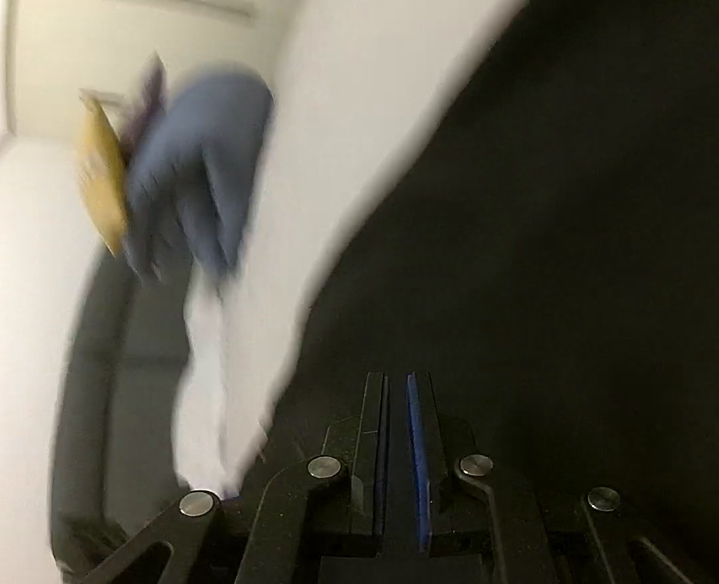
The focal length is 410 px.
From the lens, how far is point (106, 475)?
1306mm

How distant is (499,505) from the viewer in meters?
0.066

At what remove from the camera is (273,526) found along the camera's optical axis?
6.3 centimetres

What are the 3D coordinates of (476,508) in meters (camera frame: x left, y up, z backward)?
(-0.022, -0.042, -0.070)

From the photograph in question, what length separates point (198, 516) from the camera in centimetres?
6.7

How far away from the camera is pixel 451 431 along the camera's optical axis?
0.098 metres

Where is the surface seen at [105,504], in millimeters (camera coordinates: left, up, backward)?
(1010, -809, -1234)

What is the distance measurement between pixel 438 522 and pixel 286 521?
0.028 metres

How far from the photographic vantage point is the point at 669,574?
44 mm

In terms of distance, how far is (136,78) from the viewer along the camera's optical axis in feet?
6.674

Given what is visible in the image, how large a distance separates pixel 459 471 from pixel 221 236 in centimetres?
87.8

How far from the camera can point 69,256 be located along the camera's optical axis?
168.6 cm

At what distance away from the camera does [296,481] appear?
76 millimetres

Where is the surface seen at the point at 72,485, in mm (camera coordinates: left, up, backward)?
(1124, -731, -1181)
